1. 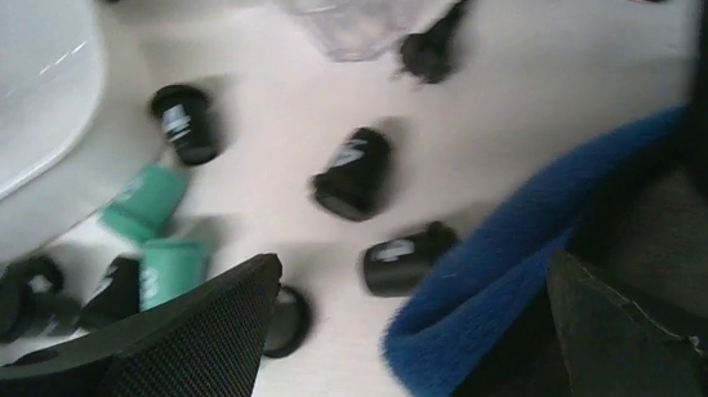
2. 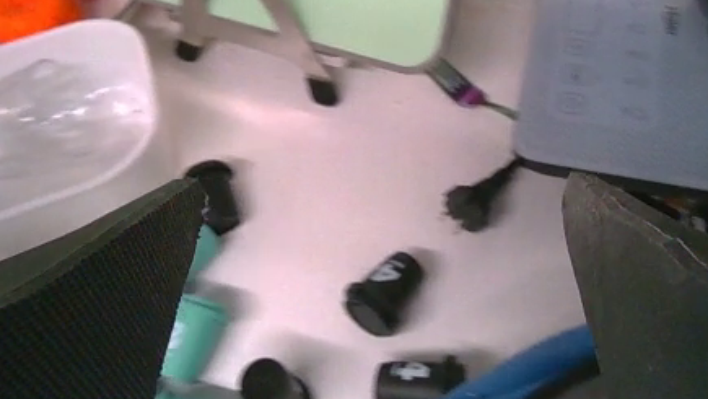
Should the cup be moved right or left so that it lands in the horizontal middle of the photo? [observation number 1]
Right.
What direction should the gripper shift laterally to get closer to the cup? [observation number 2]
Left.
